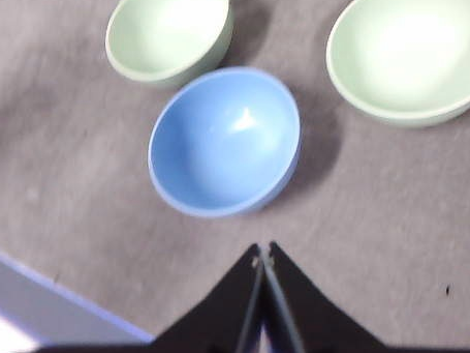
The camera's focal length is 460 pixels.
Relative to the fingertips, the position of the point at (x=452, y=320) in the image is lower.
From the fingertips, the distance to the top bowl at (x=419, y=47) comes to 34 centimetres.
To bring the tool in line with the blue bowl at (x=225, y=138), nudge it left.
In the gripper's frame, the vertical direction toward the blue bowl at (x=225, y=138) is down.
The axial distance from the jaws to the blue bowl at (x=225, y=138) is 31 centimetres.
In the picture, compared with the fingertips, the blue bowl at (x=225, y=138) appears higher.
